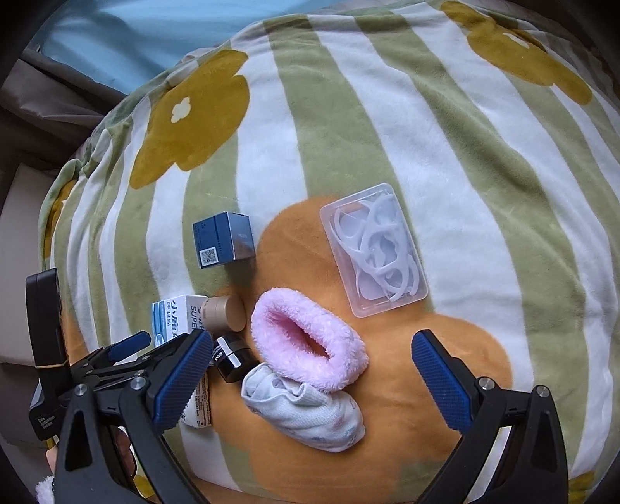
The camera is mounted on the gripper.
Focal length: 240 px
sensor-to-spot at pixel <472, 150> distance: 16 centimetres
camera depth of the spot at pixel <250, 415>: 18 centimetres
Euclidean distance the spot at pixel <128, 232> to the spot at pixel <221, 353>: 22 centimetres
